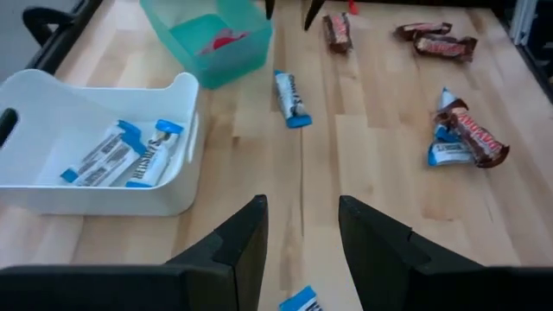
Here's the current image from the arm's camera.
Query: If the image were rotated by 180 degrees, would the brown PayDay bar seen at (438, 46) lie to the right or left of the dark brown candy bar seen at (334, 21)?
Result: Left.
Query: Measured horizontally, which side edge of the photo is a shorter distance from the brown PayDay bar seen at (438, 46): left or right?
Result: Right.
